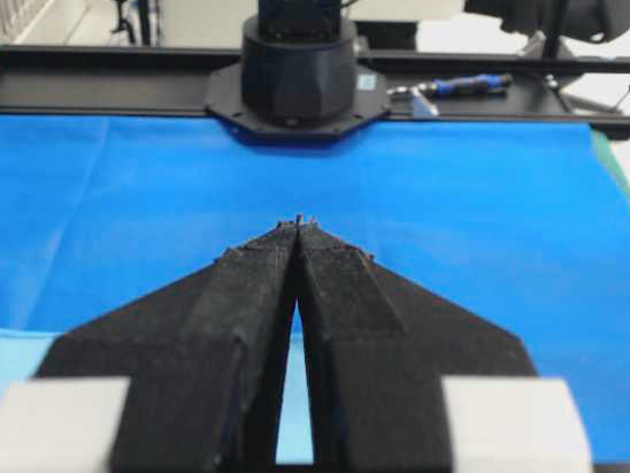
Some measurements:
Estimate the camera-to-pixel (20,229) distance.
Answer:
Roughly 56.3 cm.
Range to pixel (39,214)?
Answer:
Roughly 58.1 cm.
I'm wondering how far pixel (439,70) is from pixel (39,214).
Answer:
Roughly 48.2 cm.
